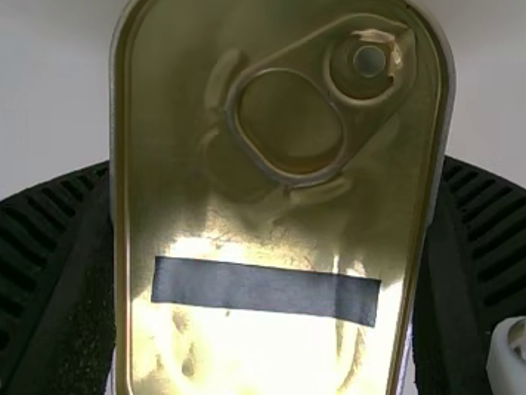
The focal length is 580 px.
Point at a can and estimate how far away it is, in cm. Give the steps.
Position in the image: (284, 96)
Edges: (113, 203), (421, 239)
Size in the image = sqrt((421 - 113)**2 + (239 - 203)**2) = 310 px
Physical size ~ 5.2 cm
Distance = focal length * physical size / size in the image = 580 * 5.2 / 310 = 9.7 cm
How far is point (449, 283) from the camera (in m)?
0.083
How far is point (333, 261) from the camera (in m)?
0.099
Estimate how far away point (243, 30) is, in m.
0.092
